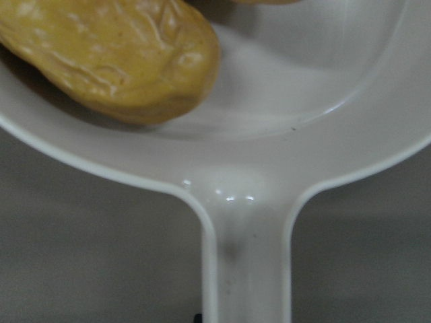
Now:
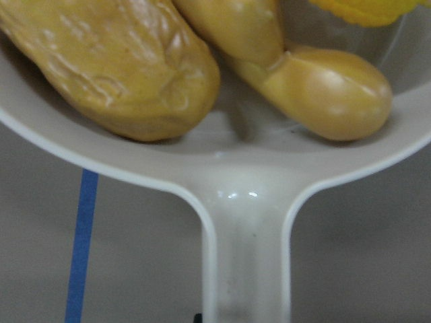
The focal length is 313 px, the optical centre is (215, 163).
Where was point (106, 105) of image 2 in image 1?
moved
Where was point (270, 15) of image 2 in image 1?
out of view
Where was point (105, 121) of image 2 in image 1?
moved
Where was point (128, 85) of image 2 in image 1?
moved
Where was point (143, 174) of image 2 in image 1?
moved
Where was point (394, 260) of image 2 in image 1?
hidden
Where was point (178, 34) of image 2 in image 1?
moved
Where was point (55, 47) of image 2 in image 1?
moved
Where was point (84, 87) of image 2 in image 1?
moved
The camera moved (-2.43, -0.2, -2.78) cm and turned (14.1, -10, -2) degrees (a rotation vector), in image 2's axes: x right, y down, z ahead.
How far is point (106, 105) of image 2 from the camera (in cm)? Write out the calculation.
Same point in image 1: it moved, so can't triangulate
Depth ≈ 10.5 cm
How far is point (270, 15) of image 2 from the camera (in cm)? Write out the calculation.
Same point in image 1: out of view, so can't triangulate
Depth ≈ 11.2 cm
